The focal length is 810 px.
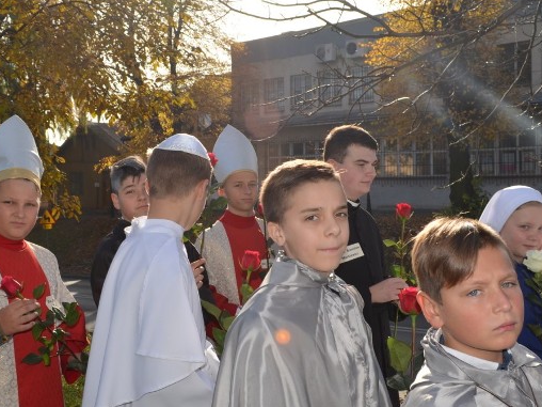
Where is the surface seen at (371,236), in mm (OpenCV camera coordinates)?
(577, 189, 4654)

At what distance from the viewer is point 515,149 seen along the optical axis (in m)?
31.2

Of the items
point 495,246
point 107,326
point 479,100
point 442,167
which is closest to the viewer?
point 495,246

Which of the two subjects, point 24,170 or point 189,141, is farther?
point 24,170

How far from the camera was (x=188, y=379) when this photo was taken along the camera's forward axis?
296 centimetres

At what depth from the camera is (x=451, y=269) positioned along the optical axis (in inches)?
99.1

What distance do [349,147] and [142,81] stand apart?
794 cm

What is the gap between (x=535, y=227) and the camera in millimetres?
4382

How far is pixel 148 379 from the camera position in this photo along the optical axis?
9.48 ft

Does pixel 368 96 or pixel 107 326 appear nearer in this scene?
pixel 107 326

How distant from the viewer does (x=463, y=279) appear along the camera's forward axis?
2502mm

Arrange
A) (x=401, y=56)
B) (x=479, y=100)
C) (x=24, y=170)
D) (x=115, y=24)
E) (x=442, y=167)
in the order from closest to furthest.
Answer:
(x=24, y=170) < (x=401, y=56) < (x=115, y=24) < (x=479, y=100) < (x=442, y=167)

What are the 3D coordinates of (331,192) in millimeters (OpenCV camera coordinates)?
(215, -38, 2895)

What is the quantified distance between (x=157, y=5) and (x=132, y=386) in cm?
906

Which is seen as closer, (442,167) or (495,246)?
(495,246)

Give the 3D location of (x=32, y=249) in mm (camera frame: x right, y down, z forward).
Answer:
(-1336, 257, 4515)

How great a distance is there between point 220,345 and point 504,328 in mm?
1327

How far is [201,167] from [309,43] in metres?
38.9

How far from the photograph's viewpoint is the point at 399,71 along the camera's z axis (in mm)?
5215

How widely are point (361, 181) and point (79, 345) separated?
5.73 feet

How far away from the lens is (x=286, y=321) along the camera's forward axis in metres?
2.65

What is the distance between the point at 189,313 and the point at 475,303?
105 centimetres

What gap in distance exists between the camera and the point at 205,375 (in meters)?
3.05
